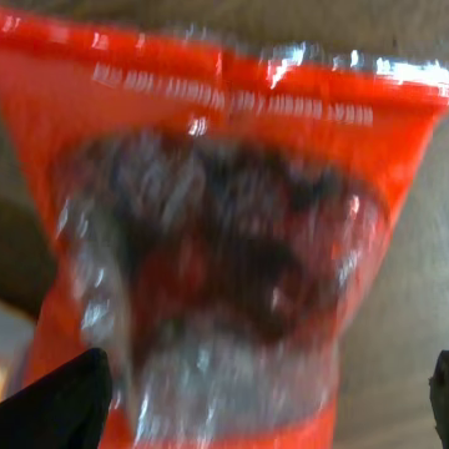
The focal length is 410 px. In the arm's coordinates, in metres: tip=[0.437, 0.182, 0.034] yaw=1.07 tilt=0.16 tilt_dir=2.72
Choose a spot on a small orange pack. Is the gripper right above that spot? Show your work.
Small orange pack: pixel (221, 161)
Spot straight below the gripper: (269, 348)
Gap right in the picture ≈ -0.011 m
Gap up in the picture ≈ 0.047 m
Picture right, in the arm's axes = (cos(yaw), sin(yaw)) = (cos(1.07), sin(1.07)) = (0.480, 0.877)
Picture up, in the arm's axes = (-sin(yaw), cos(yaw)) = (-0.877, 0.480)
Move = gap right · picture right + gap up · picture up = -0.011 · (0.480, 0.877) + 0.047 · (-0.877, 0.480) = (-0.046, 0.013) m
New position = tip + move = (0.437, 0.182) + (-0.046, 0.013) = (0.391, 0.195) m
Distance to move = √((-0.046)² + 0.013²) = 0.048 m
Lined up (within 0.02 m)? 0.048 ≥ 0.02, so no
